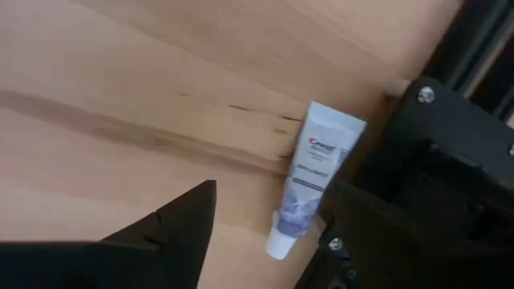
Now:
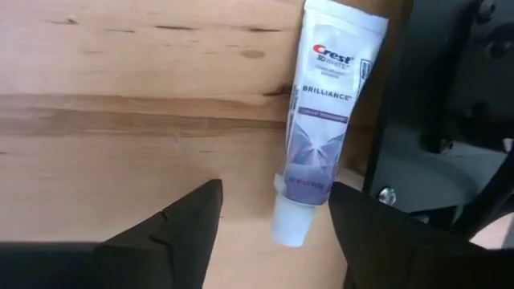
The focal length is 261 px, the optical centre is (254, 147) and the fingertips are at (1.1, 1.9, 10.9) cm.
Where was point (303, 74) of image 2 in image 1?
[300, 156]
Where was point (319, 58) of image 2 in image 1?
[311, 147]
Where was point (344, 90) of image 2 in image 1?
[325, 170]
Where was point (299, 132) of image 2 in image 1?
[291, 193]
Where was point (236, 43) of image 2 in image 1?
[272, 123]
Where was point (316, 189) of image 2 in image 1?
[297, 228]
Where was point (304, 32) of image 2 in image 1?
[305, 128]
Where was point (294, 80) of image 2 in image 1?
[294, 158]
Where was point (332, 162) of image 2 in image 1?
[309, 213]
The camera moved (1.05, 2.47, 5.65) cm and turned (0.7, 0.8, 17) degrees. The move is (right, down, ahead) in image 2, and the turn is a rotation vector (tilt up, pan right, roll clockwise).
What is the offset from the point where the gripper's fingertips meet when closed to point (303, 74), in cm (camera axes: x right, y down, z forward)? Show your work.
Match in image 1: (300, 156)
Lens distortion: small
With the camera's turn undone = (300, 156) rotated by (-0.7, -0.8, -17) degrees = (297, 146)
Shift in y = 146 - 74 = 72 px
Pixels from centre = 146 - 147 = -1 px
Depth = (focal length * move down - pixels from centre * move ahead) / shift = (261 * 2.47 - (-1) * 5.65) / 72 = (644.67 - (-5.65)) / 72 = 650.32 / 72 = 9.0 cm
Right of the camera = (x - centre x) * depth / focal length = (303 - 254) * 9.0 / 261 = 1.7 cm
Down from the camera = (y - centre y) * depth / focal length = (74 - 147) * 9.0 / 261 = -2.5 cm
Offset = (right, down, depth) - fingertips = (1.7, -2.5, 9.0) - (1.1, 1.9, 10.9) = (0.6, -4.4, -1.9) cm
Between the fingers? no
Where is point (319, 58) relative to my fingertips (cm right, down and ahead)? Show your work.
Match in image 1: (311, 147)
Lens distortion: small
With the camera's turn undone = (311, 147) rotated by (-0.7, -0.8, -17) degrees = (305, 134)
Shift in y = 134 - 58 = 76 px
Pixels from centre = 134 - 147 = -13 px
Depth = (focal length * move down - pixels from centre * move ahead) / shift = (261 * 2.47 - (-13) * 5.65) / 76 = (644.67 - (-73.45)) / 76 = 718.12 / 76 = 9.4 cm
Right of the camera = (x - centre x) * depth / focal length = (319 - 254) * 9.4 / 261 = 2.3 cm
Down from the camera = (y - centre y) * depth / focal length = (58 - 147) * 9.4 / 261 = -3.2 cm
Offset = (right, down, depth) - fingertips = (2.3, -3.2, 9.4) - (1.1, 1.9, 10.9) = (1.2, -5.1, -1.5) cm
Between the fingers? no
